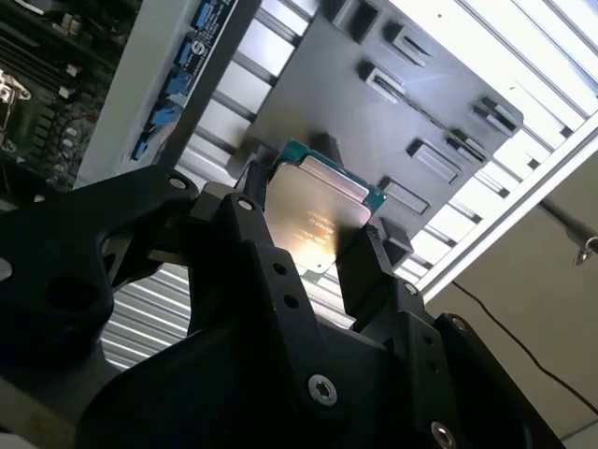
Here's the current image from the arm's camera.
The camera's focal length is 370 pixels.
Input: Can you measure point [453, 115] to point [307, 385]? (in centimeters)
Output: 34.7
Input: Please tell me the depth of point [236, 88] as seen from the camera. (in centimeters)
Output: 33.8
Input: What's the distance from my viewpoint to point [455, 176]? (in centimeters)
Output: 37.2
